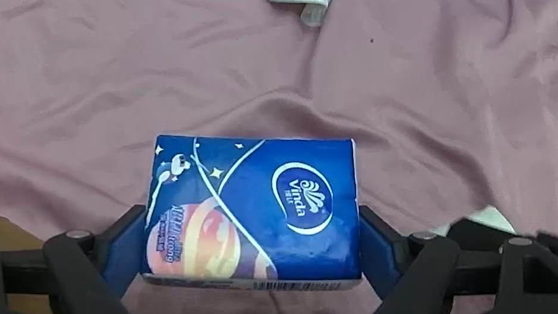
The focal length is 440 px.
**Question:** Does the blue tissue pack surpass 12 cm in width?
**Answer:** No.

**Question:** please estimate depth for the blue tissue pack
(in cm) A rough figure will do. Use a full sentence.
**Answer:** As far as I can tell, the blue tissue pack is 13 cm from the camera.

